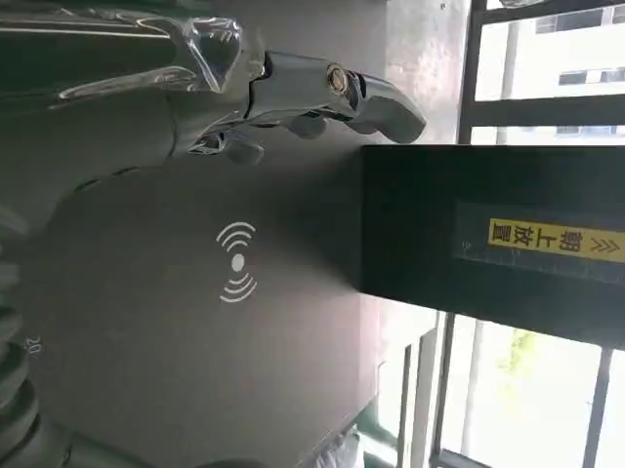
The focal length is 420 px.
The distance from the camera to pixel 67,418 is 16.3 centimeters.
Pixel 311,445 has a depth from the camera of 33.9 centimeters.
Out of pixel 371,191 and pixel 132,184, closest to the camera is pixel 132,184.
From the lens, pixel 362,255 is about 37.4 centimeters away.
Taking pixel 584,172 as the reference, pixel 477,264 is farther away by 4.8 centimeters.
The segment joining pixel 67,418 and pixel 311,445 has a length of 22.3 centimeters.
